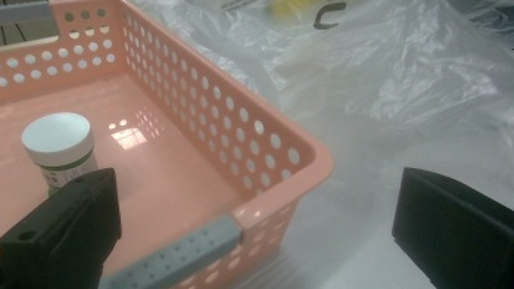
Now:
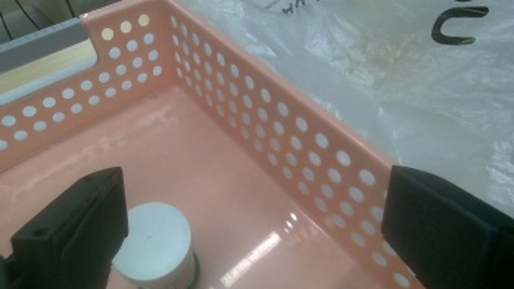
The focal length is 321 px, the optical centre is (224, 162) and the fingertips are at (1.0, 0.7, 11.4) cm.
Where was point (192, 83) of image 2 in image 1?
[140, 70]
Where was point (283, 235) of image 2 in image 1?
[182, 173]
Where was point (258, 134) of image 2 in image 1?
[182, 105]
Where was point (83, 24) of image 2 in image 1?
[49, 5]
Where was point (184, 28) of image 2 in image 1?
[136, 24]
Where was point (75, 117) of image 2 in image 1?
[34, 81]
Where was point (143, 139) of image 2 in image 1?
[89, 105]
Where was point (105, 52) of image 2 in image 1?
[66, 32]
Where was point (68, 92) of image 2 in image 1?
[30, 57]
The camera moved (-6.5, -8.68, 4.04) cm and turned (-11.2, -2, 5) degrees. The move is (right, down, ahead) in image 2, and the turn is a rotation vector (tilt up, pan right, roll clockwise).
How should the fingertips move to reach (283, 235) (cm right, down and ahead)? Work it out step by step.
Same point in image 1: (182, 173)
Lens distortion: small
Corrected for the turn = (182, 173) rotated by (11.2, 2, -5) degrees = (191, 113)
Disparity in y = 113 − 235 = -122 px
Pixels from centre = 113 − 162 = -49 px
Depth = (focal length × move down − pixels from centre × move ahead) / disparity = (321 × (-8.68) − (-49) × 4.04) / (-122) = (-2786.28 − (-197.96)) / (-122) = -2588.32 / (-122) = 21.2 cm
Right of the camera = (x − centre x) × depth / focal length = (283 − 224) × 21.2 / 321 = 3.9 cm
Down from the camera = (y − centre y) × depth / focal length = (235 − 162) × 21.2 / 321 = 4.8 cm
Offset = (right, down, depth) − fingertips = (3.9, 4.8, 21.2) − (1.0, 0.7, 11.4) = (2.9, 4.1, 9.8) cm
Is that point where the fingertips would close? no
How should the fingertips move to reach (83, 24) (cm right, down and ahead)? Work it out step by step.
Same point in image 1: (49, 5)
Lens distortion: small
Corrected for the turn = (49, 5) rotated by (11.2, 2, -5) degrees = (26, -60)
Disparity in y = -60 − 24 = -84 px
Pixels from centre = -60 − 162 = -222 px
Depth = (focal length × move down − pixels from centre × move ahead) / disparity = (321 × (-8.68) − (-222) × 4.04) / (-84) = (-2786.28 − (-896.88)) / (-84) = -1889.4 / (-84) = 22.5 cm
Right of the camera ≈ -10.0 cm
Down from the camera ≈ -9.8 cm
Offset = (right, down, depth) − fingertips = (-10.0, -9.8, 22.5) − (1.0, 0.7, 11.4) = (-11.0, -10.5, 11.1) cm
Is that point where the fingertips would close? no
